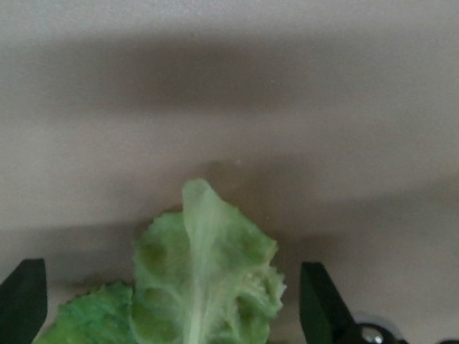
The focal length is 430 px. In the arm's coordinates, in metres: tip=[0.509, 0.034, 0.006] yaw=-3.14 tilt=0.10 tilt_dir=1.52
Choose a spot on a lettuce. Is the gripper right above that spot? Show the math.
Lettuce: pixel (192, 323)
Going straight down, the gripper lands at: (177, 272)
Gap right in the picture ≈ 0.006 m
Gap up in the picture ≈ -0.019 m
Picture right, in the arm's axes = (cos(yaw), sin(yaw)) = (cos(-3.14), sin(-3.14)) = (-1.000, -0.002)
Picture up, in the arm's axes = (-sin(yaw), cos(yaw)) = (0.002, -1.000)
Move = gap right × picture right + gap up × picture up = 0.006 × (-1.000, -0.002) + (-0.019) × (0.002, -1.000) = (-0.006, 0.019) m
Goal = tip + move = (0.509, 0.034) + (-0.006, 0.019) = (0.503, 0.053) m
Distance to move = √((-0.006)² + 0.019²) = 0.01992 m
Lined up (within 0.02 m)? 0.01992 < 0.02, so yes
